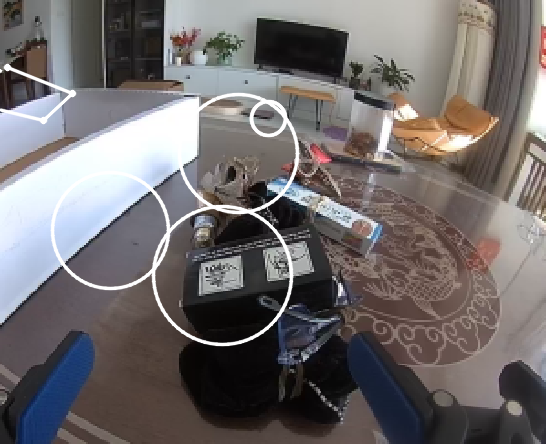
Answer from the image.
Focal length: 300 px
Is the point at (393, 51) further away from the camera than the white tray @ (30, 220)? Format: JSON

{"result": true}

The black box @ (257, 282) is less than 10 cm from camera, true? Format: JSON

{"result": false}

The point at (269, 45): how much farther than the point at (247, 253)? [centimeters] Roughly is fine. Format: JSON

{"result_cm": 238}

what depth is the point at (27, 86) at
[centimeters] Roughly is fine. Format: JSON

{"result_cm": 276}

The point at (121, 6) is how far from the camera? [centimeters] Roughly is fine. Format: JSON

{"result_cm": 243}

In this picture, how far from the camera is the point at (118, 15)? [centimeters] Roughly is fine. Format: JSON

{"result_cm": 249}

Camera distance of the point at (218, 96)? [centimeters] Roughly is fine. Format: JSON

{"result_cm": 281}

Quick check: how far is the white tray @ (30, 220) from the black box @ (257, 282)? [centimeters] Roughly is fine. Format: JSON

{"result_cm": 18}

